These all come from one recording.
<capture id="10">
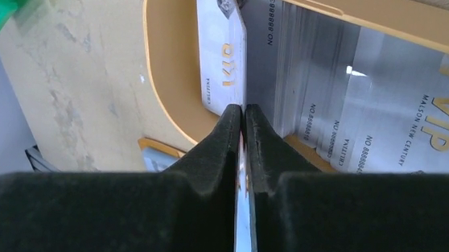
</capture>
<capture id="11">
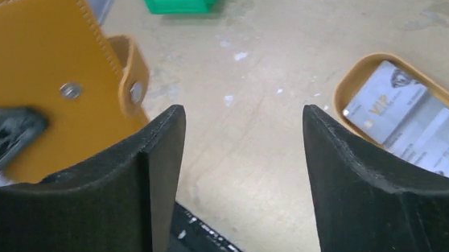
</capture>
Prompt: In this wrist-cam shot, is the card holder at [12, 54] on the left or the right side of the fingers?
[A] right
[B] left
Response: [B] left

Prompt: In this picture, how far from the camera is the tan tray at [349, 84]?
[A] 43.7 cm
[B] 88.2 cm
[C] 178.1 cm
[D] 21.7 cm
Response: [A] 43.7 cm

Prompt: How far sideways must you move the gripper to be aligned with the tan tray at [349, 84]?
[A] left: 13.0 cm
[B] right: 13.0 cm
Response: [B] right: 13.0 cm

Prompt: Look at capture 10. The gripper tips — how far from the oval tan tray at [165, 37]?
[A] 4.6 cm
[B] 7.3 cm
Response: [B] 7.3 cm

